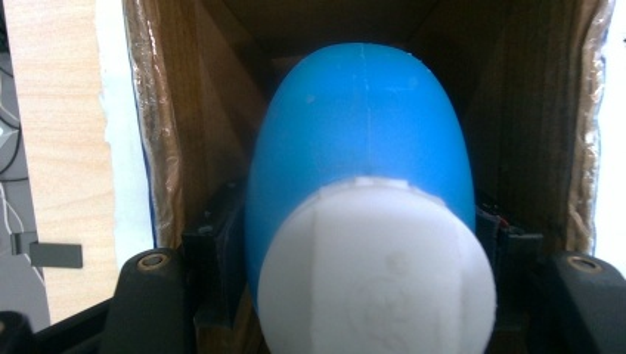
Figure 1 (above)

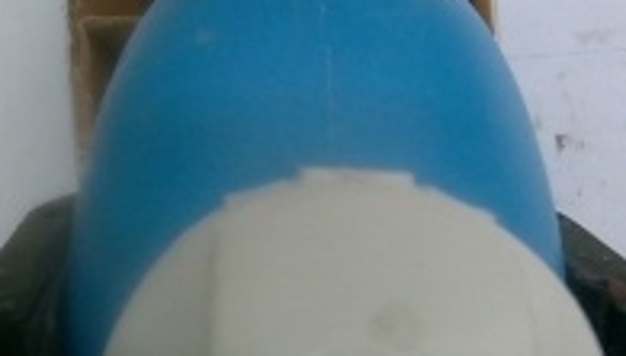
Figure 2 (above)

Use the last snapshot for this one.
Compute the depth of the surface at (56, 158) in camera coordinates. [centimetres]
Approximately 32.7 centimeters

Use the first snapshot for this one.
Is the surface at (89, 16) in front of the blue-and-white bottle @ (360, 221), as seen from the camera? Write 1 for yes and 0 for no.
0

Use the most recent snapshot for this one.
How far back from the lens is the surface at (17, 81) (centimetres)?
Approximately 32.8 centimeters

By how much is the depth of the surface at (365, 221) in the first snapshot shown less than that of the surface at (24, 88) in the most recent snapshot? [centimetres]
27.1 centimeters

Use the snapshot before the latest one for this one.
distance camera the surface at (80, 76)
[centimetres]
Approximately 25.4 centimeters

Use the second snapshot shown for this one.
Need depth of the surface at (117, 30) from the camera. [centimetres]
Approximately 16.5 centimeters

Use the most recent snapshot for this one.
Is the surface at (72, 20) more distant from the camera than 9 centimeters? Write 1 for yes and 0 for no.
1

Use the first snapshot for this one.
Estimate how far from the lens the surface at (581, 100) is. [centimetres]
Approximately 6.8 centimeters

